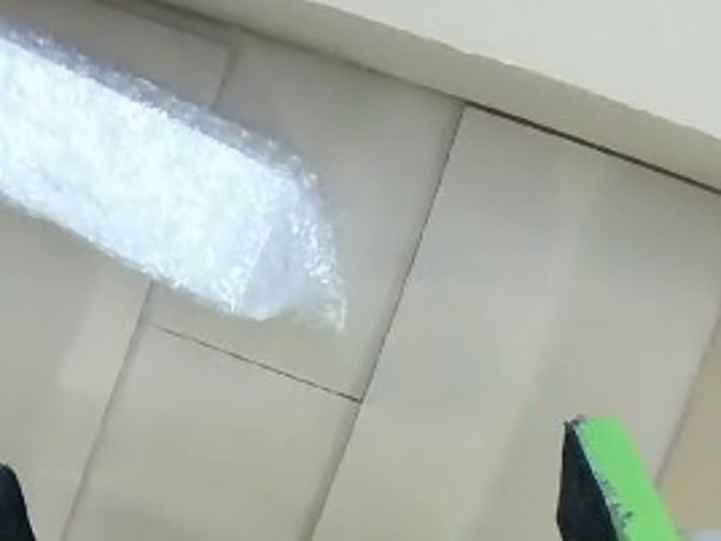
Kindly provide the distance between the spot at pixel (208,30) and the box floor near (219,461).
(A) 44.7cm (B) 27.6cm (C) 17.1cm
(C)
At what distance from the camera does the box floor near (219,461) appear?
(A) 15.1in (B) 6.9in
(A)
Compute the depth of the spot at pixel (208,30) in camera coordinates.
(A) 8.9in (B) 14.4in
(B)
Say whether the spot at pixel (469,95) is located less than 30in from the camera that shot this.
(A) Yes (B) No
(A)
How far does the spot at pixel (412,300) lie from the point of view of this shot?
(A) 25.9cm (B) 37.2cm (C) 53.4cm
(B)
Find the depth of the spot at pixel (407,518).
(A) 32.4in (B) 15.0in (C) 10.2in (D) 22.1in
(B)
